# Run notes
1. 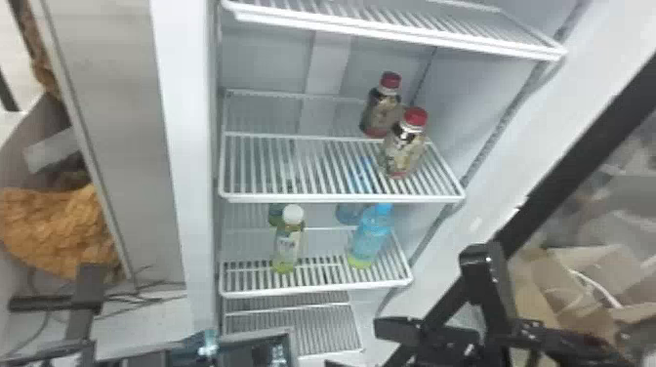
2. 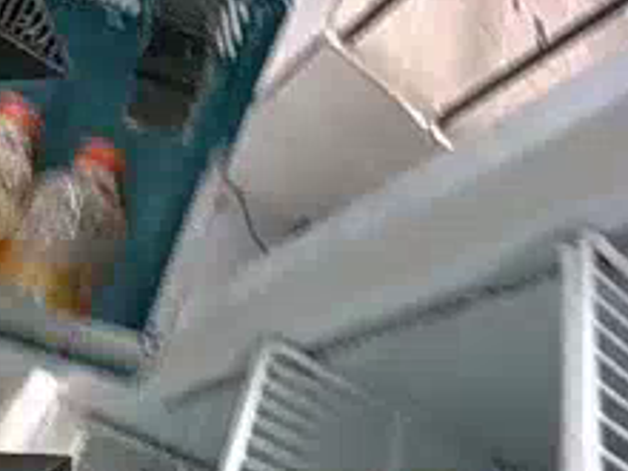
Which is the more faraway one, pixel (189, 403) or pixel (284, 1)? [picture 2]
pixel (189, 403)
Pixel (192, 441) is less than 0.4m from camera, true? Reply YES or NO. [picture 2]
NO
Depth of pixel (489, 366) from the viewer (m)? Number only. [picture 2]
0.499
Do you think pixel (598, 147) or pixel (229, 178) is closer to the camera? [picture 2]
pixel (598, 147)
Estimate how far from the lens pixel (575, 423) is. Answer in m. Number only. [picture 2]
0.279
